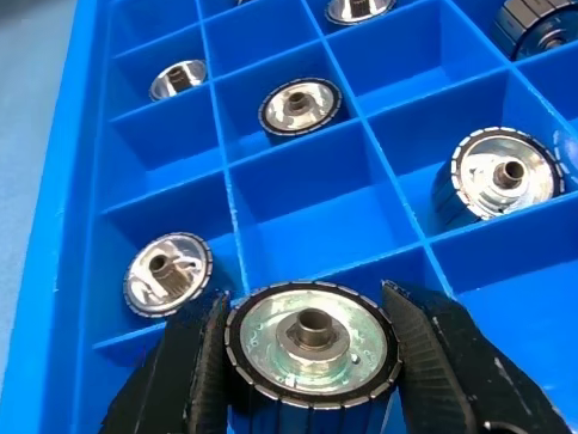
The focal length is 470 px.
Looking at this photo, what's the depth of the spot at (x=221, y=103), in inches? about 7.9 inches
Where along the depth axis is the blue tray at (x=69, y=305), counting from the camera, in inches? about 5.0 inches
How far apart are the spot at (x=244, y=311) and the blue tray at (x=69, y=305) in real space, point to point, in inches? about 2.3 inches
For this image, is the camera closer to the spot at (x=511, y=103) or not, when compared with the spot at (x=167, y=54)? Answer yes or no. yes
